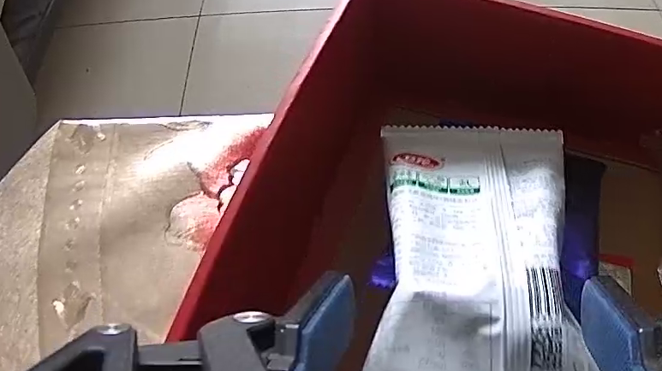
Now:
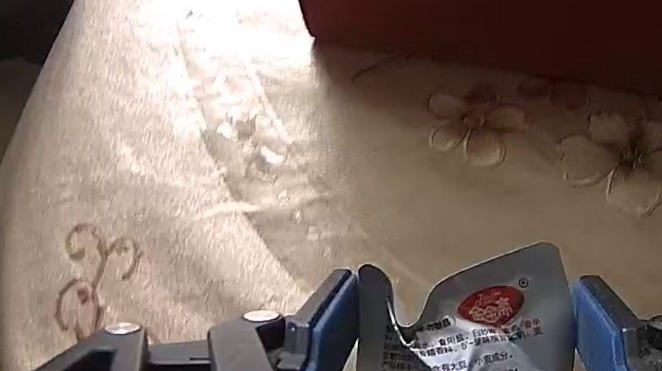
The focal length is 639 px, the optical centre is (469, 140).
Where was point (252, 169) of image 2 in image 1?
out of view
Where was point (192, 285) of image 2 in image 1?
out of view
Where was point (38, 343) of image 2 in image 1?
out of view
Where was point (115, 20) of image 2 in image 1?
out of view
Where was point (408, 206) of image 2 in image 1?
out of view
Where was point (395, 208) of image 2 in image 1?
out of view
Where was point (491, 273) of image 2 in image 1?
out of view
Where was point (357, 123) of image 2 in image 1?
out of view
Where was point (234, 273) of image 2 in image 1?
out of view
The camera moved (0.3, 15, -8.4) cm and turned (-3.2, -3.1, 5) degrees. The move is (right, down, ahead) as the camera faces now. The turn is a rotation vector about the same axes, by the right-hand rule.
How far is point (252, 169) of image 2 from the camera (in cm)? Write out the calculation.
Same point in image 1: out of view, so can't triangulate
Depth ≈ 25.2 cm
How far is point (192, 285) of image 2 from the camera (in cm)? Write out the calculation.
Same point in image 1: out of view, so can't triangulate
Depth ≈ 22.3 cm
